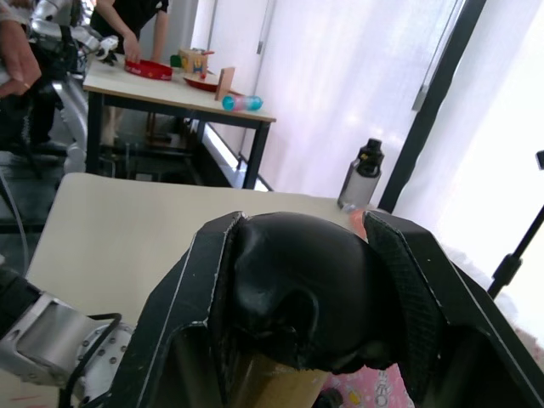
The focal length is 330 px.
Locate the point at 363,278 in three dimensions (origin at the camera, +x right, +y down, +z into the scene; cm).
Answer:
(1.9, 1.7, 7.1)

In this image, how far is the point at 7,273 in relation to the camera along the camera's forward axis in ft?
0.871

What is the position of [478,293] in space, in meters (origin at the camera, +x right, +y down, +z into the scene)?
(0.039, 0.018, 0.062)

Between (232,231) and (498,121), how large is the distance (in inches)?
37.04

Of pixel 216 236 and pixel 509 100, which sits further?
pixel 509 100

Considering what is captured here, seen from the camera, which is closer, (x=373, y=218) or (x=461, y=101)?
(x=373, y=218)

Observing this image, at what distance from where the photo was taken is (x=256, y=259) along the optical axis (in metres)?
0.072

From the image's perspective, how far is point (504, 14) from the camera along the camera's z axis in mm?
815

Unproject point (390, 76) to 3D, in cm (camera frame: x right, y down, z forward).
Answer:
(40.0, -42.0, 111.6)

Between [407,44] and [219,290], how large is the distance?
1.203 meters

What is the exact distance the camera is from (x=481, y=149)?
835 millimetres

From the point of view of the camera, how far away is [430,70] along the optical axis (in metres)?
0.943

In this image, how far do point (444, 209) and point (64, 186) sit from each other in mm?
933

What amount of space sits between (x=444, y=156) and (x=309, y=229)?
38.57 inches

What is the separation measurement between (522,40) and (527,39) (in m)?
0.010

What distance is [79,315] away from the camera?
288 millimetres

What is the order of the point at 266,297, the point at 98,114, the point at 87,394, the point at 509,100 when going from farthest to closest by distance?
the point at 98,114 → the point at 509,100 → the point at 87,394 → the point at 266,297

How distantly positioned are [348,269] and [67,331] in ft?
0.972

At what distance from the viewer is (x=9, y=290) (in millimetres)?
259

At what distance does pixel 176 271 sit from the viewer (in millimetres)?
68

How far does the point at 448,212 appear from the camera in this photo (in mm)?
899

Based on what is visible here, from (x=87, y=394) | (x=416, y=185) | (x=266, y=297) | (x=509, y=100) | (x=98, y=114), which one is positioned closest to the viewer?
(x=266, y=297)

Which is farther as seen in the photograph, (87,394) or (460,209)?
(460,209)
